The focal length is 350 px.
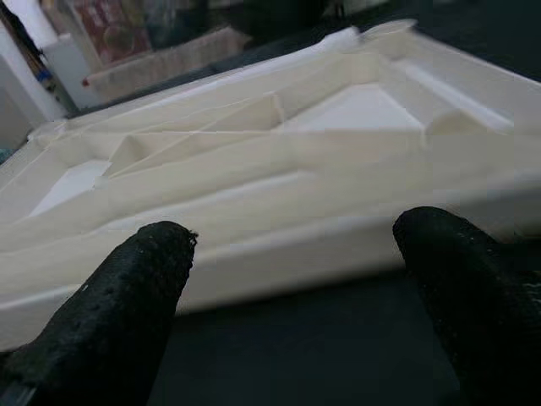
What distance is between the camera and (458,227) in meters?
0.078

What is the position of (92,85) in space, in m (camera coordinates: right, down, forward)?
(-0.525, -0.344, 0.984)

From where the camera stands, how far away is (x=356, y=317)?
0.465 ft

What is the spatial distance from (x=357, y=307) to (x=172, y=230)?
89 mm

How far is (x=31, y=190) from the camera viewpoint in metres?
0.298

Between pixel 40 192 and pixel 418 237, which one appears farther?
pixel 40 192

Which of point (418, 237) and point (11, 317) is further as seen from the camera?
point (11, 317)

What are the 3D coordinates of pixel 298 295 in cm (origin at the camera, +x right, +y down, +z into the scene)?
(1.1, 4.1, 15.7)

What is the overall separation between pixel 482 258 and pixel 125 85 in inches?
43.95

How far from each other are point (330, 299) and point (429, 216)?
0.249ft

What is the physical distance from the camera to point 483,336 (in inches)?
2.50

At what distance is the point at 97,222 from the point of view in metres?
0.218

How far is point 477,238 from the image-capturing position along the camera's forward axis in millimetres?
73

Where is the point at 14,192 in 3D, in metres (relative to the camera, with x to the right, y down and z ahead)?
(-0.214, -0.010, 0.282)

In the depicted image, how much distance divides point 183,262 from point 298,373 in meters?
0.070

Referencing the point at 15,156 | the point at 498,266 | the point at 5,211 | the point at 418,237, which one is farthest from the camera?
the point at 15,156

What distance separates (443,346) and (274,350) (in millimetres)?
78

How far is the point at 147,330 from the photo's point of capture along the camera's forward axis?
0.071 metres

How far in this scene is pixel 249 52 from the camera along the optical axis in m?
0.622

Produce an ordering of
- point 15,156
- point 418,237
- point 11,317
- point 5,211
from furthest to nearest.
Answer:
point 15,156 > point 5,211 > point 11,317 > point 418,237

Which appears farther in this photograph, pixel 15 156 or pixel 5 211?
pixel 15 156

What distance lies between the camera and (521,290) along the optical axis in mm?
59

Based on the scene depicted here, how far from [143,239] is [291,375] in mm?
84
